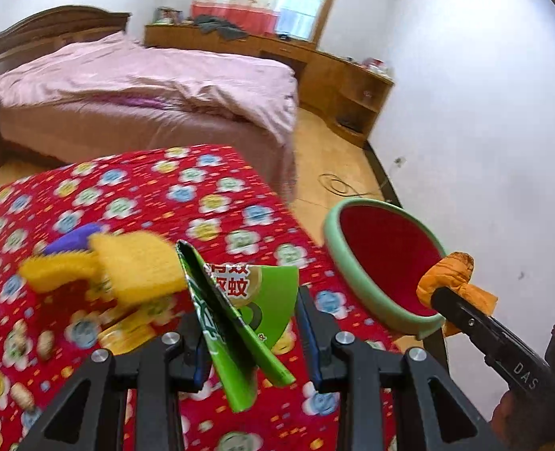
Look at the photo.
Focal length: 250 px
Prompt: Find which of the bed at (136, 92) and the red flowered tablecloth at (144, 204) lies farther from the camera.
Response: The bed.

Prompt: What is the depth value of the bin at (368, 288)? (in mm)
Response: 255 millimeters.

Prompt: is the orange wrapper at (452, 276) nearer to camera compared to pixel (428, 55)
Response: Yep.

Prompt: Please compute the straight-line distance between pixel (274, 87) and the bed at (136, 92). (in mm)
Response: 676 millimeters.

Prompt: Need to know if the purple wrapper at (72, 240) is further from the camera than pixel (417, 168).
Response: Nope.

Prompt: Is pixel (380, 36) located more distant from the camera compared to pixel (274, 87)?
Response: Yep.

